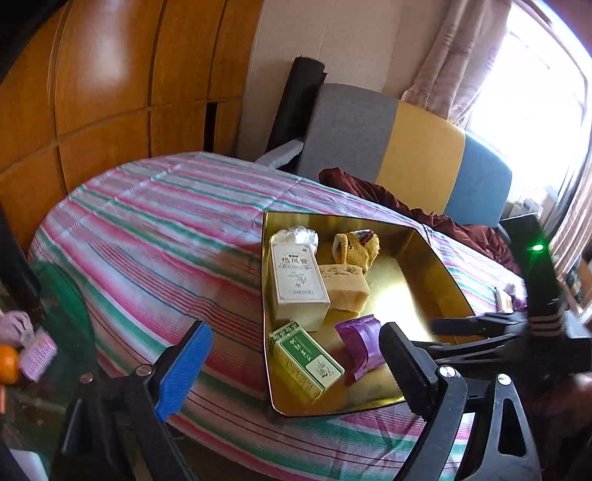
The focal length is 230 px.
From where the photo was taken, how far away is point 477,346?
0.343 ft

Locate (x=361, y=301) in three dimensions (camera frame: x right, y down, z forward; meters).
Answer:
(0.080, 0.051, 0.261)

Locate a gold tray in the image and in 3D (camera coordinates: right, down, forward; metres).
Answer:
(426,296), at (0.215, 0.061, 0.324)

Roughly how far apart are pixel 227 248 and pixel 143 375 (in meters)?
0.282

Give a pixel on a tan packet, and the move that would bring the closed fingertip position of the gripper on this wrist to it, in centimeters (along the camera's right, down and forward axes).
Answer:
(346, 286), offset (6.1, -0.2, 13.0)

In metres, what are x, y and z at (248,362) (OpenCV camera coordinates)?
(-0.046, 0.104, 0.209)

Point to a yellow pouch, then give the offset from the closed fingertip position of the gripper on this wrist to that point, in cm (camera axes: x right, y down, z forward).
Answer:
[357,244], offset (9.3, -5.6, 19.4)

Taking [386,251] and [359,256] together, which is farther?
[386,251]

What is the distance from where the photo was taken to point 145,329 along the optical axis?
20.3cm

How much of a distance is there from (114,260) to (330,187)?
0.513 m

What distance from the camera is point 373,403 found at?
0.622ft

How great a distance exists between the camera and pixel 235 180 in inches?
20.32

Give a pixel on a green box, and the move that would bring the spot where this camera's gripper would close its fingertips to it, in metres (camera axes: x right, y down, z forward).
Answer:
[307,360], offset (0.012, 0.055, 0.056)

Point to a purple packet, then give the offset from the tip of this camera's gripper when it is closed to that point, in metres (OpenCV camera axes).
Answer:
[361,344], offset (0.065, 0.048, 0.074)

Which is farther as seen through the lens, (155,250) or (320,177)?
(320,177)

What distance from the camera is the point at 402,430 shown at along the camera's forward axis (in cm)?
16.5

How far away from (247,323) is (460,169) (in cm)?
115.4

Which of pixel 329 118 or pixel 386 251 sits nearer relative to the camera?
pixel 386 251

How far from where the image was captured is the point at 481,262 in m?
0.471

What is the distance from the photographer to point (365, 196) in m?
0.630

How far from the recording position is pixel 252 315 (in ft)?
0.833

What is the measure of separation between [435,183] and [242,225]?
0.968 metres

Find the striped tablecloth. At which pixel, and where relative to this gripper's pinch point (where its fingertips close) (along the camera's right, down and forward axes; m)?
(155, 236), offset (-0.226, -0.071, 0.191)
